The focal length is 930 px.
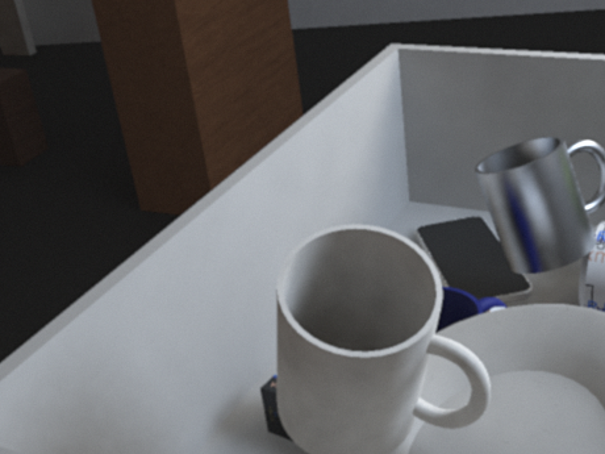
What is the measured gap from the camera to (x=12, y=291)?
223.5 cm

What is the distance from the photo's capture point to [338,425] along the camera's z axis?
0.486 meters

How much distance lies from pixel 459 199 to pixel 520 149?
213 millimetres

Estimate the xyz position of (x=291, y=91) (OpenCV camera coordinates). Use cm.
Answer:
(-3.2, -39.6, 273.3)

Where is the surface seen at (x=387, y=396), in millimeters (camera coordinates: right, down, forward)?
(43, 86, 467)

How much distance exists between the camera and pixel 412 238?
909 mm

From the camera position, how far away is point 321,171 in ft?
2.597

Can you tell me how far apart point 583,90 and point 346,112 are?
21.5cm

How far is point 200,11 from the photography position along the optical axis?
2255 millimetres

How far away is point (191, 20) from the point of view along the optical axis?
2223 millimetres

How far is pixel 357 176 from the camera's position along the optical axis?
2.807 ft

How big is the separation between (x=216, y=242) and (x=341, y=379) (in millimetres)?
235

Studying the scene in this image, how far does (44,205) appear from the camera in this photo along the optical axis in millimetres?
2631

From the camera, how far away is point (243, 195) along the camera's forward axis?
68.7 cm

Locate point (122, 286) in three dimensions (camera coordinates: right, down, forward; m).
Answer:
(-0.110, 0.036, 0.578)
